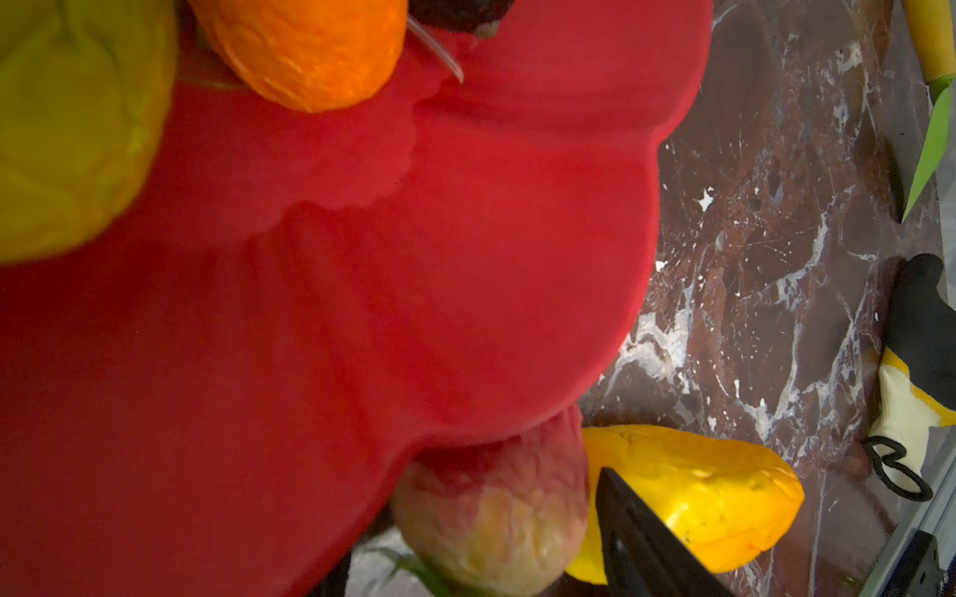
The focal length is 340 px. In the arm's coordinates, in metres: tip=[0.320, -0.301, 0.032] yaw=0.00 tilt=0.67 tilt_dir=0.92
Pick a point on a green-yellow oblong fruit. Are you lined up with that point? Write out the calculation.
Green-yellow oblong fruit: pixel (87, 54)
Spot straight below the gripper: (473, 490)
Gap right in the image ≈ -0.074 m
Gap up in the image ≈ 0.083 m
Image right, in the arm's axes = (cos(yaw), sin(yaw)) = (cos(0.00), sin(0.00)) = (1.000, 0.000)
Image up, in the arm's axes = (-sin(yaw), cos(yaw)) = (0.000, 1.000)
Move = gap right × image right + gap up × image up = -0.074 × (1.000, 0.000) + 0.083 × (0.000, 1.000) = (-0.074, 0.083) m
Target = tip + move = (0.320, -0.301) + (-0.074, 0.083) = (0.246, -0.218) m
Distance to move = √((-0.074)² + 0.083²) = 0.111 m
Lined up (within 0.02 m)? 0.111 ≥ 0.02, so no
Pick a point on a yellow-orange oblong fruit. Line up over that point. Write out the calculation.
Yellow-orange oblong fruit: pixel (316, 52)
Spot straight below the gripper: (473, 490)
Gap right in the image ≈ -0.043 m
Gap up in the image ≈ 0.094 m
Image right, in the arm's axes = (cos(yaw), sin(yaw)) = (cos(0.00), sin(0.00)) = (1.000, 0.000)
Image up, in the arm's axes = (-sin(yaw), cos(yaw)) = (0.000, 1.000)
Move = gap right × image right + gap up × image up = -0.043 × (1.000, 0.000) + 0.094 × (0.000, 1.000) = (-0.043, 0.094) m
Target = tip + move = (0.320, -0.301) + (-0.043, 0.094) = (0.277, -0.207) m
Distance to move = √((-0.043)² + 0.094²) = 0.103 m
Lined up before the move (within 0.02 m)? 0.103 ≥ 0.02, so no
